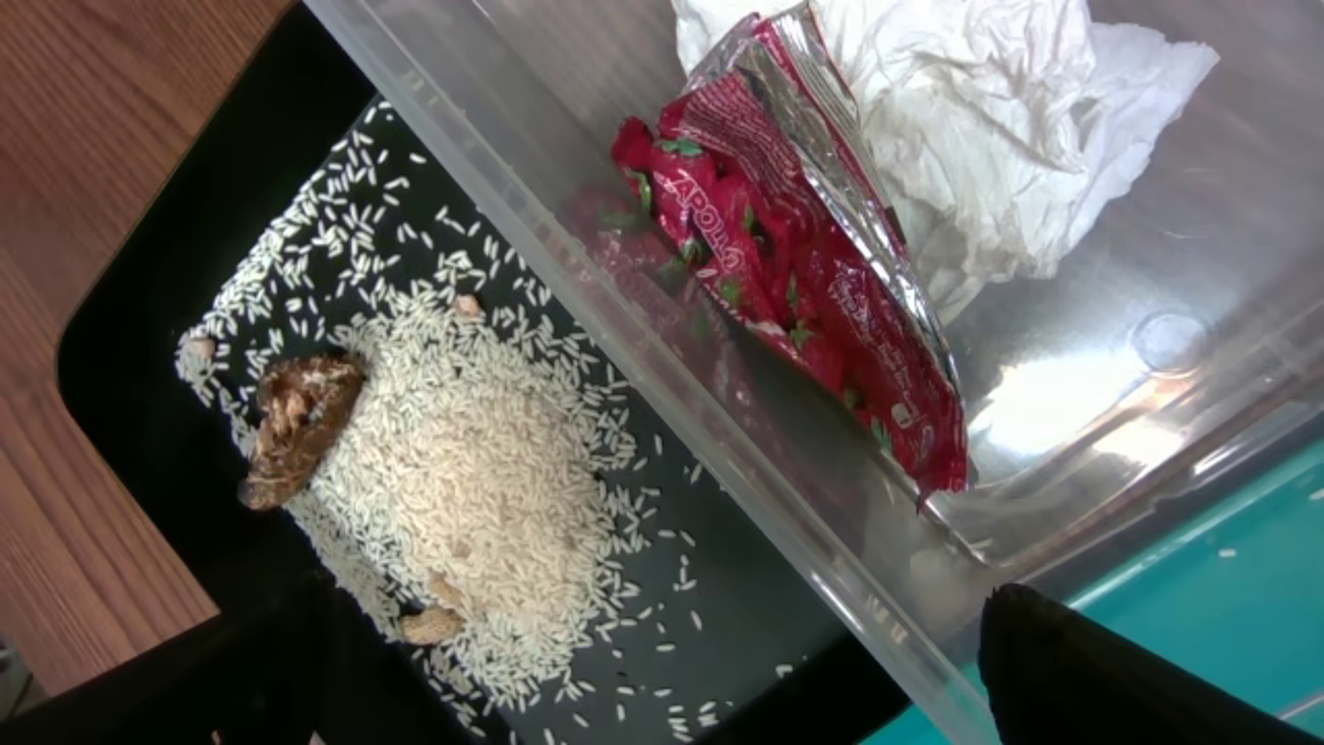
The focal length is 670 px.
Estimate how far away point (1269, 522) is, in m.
0.183
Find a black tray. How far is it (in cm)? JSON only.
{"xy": [301, 94], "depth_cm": 22.3}
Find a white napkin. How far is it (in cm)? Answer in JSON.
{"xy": [1022, 96], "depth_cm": 15.9}
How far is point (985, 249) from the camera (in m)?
0.169
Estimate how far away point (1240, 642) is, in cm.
18.8
